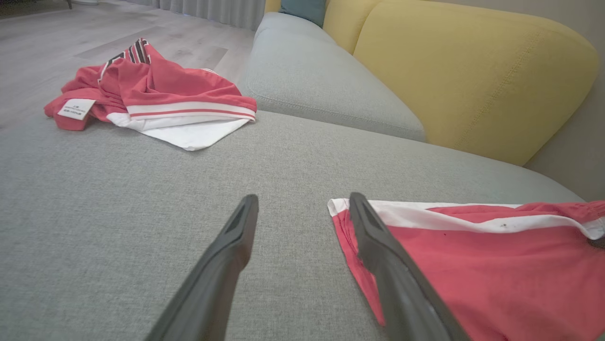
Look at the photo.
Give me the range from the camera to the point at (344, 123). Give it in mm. 602 mm
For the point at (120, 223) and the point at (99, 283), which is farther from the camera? The point at (120, 223)
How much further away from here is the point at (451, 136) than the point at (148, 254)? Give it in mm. 491 mm
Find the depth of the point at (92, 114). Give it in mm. 256 mm
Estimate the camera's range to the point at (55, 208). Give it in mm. 172 mm
